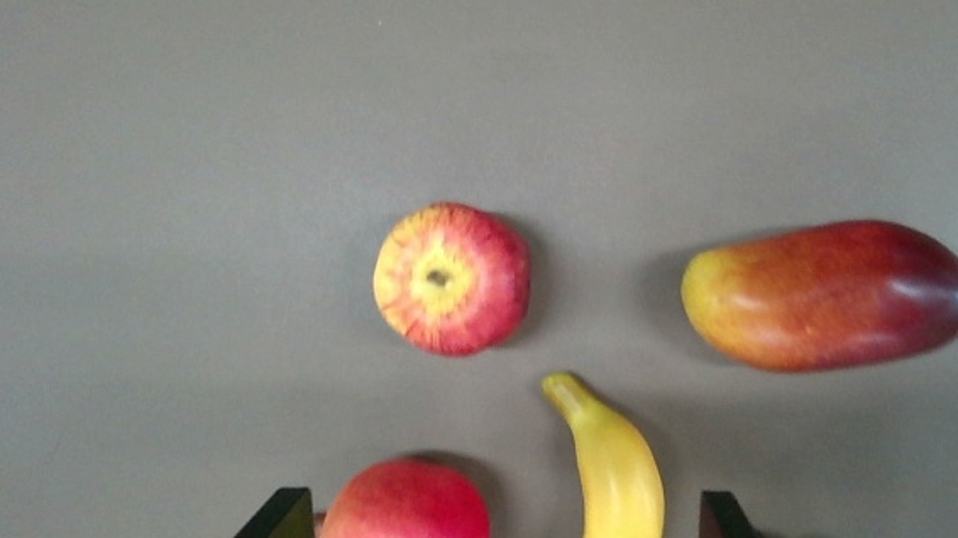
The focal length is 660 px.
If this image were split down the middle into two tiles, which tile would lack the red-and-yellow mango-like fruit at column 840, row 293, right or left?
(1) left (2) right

1

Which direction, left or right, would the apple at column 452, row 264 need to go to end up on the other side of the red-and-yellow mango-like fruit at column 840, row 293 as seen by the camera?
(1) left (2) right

2

